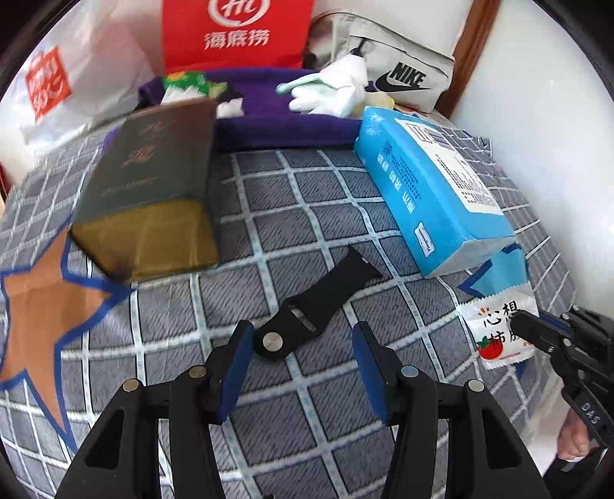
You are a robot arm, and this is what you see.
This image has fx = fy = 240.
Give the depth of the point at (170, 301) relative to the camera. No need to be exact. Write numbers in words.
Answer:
twelve centimetres
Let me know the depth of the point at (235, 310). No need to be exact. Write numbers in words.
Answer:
thirteen centimetres
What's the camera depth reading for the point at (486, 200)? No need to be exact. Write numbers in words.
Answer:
fourteen centimetres
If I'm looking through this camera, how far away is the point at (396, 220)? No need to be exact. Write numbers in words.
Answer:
eighteen centimetres
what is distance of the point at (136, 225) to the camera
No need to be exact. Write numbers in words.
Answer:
nine centimetres
